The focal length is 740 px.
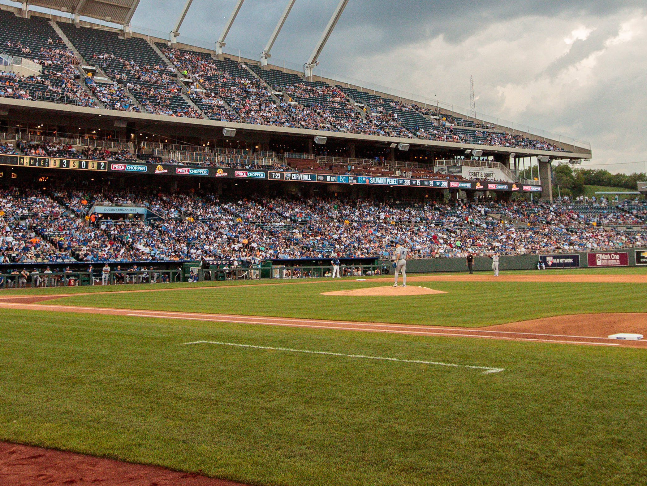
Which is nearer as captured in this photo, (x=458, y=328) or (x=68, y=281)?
(x=458, y=328)

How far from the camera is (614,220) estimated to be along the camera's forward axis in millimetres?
66814

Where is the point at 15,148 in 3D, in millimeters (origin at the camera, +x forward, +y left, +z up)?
(44593, 19019, 5897)

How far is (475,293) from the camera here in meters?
27.7

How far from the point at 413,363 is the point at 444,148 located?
183ft

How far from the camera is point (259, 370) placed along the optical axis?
36.8 ft

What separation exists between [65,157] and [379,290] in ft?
81.5

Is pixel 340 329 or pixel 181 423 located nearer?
pixel 181 423

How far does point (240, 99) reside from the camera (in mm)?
57282

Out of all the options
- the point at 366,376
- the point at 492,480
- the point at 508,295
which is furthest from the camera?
the point at 508,295

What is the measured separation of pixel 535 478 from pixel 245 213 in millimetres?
47736

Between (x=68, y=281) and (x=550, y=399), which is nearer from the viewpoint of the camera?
(x=550, y=399)

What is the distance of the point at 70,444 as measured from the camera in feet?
25.4

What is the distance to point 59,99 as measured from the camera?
46513 millimetres

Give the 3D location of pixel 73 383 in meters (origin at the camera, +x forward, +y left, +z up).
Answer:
(10.54, 3.46, -1.86)

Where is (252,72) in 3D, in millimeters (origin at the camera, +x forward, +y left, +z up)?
(63541, 6310, 15098)

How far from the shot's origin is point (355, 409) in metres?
8.72

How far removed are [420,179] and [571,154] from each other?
20.7m

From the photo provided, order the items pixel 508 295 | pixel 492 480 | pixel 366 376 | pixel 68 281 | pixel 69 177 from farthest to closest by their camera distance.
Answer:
pixel 69 177 → pixel 68 281 → pixel 508 295 → pixel 366 376 → pixel 492 480

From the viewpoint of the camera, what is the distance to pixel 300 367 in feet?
37.5

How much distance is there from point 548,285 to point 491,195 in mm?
39943

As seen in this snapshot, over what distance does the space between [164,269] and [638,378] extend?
3542 cm

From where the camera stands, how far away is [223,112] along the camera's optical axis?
5437cm
